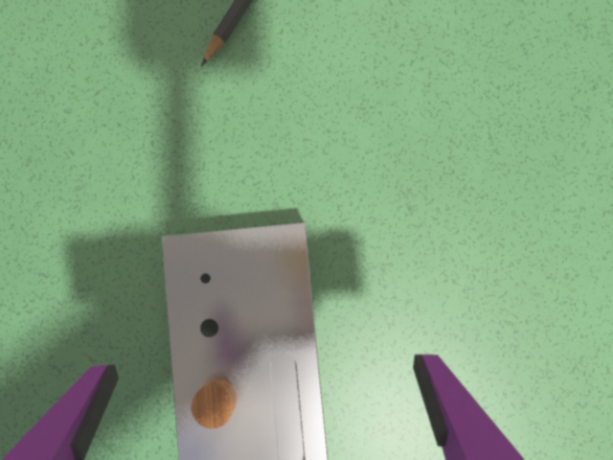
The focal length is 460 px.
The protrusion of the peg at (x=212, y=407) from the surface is 1.1 centimetres.
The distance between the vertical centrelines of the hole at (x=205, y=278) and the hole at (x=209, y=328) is 2.3 centimetres.
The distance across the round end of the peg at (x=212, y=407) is 1.8 centimetres.
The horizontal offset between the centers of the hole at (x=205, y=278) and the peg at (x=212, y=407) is 5.5 centimetres.
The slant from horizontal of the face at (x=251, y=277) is 0 deg.
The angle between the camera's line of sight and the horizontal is 86 deg.
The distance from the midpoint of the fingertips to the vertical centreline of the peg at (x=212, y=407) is 4.4 centimetres.
